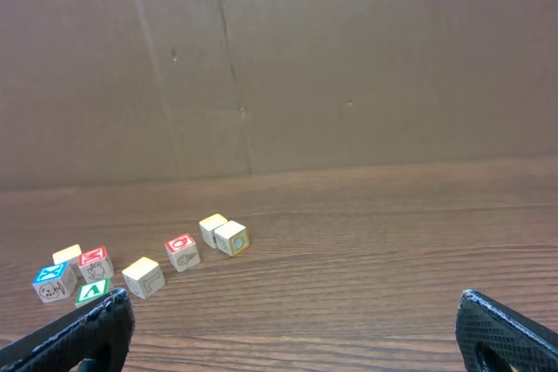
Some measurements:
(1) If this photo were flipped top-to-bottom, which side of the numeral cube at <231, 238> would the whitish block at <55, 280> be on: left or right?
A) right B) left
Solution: B
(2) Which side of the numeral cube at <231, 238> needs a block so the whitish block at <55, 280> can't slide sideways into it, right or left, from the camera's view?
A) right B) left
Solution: B
